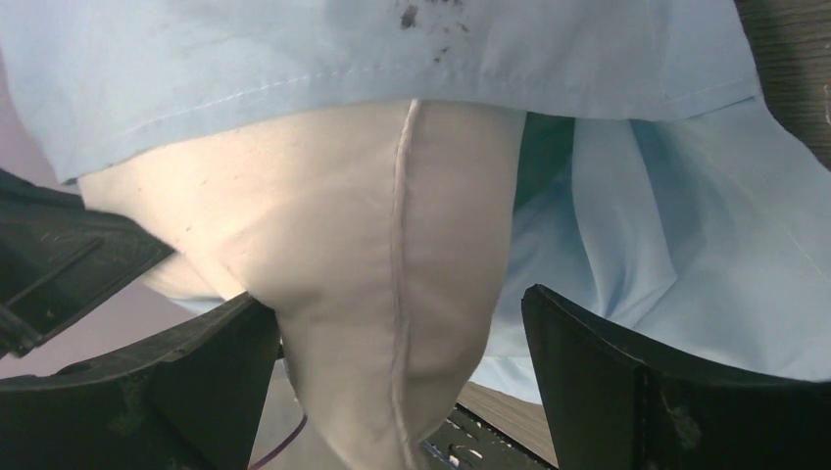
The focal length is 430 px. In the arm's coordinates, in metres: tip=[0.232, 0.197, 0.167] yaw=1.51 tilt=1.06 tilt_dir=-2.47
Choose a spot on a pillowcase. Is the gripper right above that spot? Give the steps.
Pillowcase: pixel (666, 245)
Spot straight below the gripper: (605, 243)
Error right in the picture ≈ 0.033 m
Error up in the picture ≈ 0.003 m
Picture right, in the arm's axes = (cos(yaw), sin(yaw)) = (cos(1.51), sin(1.51)) = (0.061, 0.998)
Picture up, in the arm's axes = (-sin(yaw), cos(yaw)) = (-0.998, 0.061)
Move = error right × picture right + error up × picture up = 0.033 × (0.061, 0.998) + 0.003 × (-0.998, 0.061) = (-0.001, 0.033) m
Target = tip + move = (0.232, 0.197) + (-0.001, 0.033) = (0.231, 0.230) m
Length of the move = √((-0.001)² + 0.033²) = 0.033 m
Lined up (within 0.02 m)? 0.033 ≥ 0.02, so no
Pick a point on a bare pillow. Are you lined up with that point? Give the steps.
Bare pillow: pixel (392, 245)
Spot straight below the gripper: (605, 243)
Error right in the picture ≈ 0.023 m (measured in the arm's xy plane; from this camera angle, the point appears left of the landing spot)
Error up in the picture ≈ 0.022 m
Picture right, in the arm's axes = (cos(yaw), sin(yaw)) = (cos(1.51), sin(1.51)) = (0.061, 0.998)
Picture up, in the arm's axes = (-sin(yaw), cos(yaw)) = (-0.998, 0.061)
Move = error right × picture right + error up × picture up = 0.023 × (0.061, 0.998) + 0.022 × (-0.998, 0.061) = (-0.021, 0.024) m
Target = tip + move = (0.232, 0.197) + (-0.021, 0.024) = (0.211, 0.221) m
Length of the move = √((-0.021)² + 0.024²) = 0.032 m
Lined up (within 0.02 m)? 0.032 ≥ 0.02, so no
